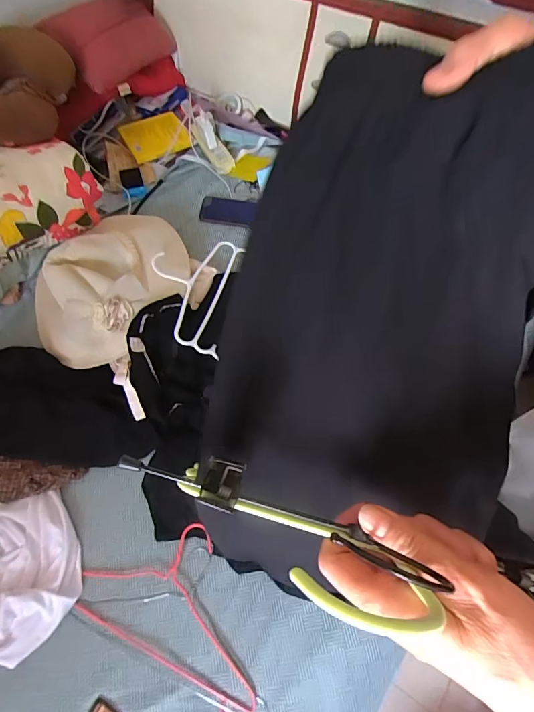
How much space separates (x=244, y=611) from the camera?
68.3 cm

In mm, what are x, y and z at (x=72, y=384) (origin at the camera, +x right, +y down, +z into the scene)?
(-415, 61, 825)

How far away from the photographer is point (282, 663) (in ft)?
2.13

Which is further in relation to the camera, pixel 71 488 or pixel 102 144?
pixel 102 144

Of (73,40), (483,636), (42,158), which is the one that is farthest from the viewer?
(73,40)

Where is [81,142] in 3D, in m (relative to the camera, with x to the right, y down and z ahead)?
(-0.528, -0.611, 1.102)

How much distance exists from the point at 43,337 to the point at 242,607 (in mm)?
697

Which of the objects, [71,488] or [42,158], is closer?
[71,488]

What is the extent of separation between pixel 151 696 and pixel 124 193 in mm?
1122

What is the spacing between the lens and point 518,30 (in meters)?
0.23

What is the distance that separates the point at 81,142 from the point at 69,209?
36.5cm

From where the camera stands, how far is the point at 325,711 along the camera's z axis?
61.7 cm

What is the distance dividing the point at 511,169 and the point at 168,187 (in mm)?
997

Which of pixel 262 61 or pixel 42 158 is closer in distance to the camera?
pixel 42 158

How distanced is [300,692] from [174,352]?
64.3 centimetres

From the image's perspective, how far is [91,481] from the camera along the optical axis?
0.78 m

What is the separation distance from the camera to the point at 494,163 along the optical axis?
0.23 metres

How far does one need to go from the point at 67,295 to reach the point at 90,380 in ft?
0.62

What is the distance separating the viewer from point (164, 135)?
1159 mm

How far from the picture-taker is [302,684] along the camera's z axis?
2.076 feet

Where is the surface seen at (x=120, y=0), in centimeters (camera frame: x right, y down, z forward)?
(-38.3, -93.2, 101.1)

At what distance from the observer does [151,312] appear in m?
0.83

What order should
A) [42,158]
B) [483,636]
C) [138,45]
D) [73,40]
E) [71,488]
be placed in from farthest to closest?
[138,45]
[73,40]
[42,158]
[71,488]
[483,636]
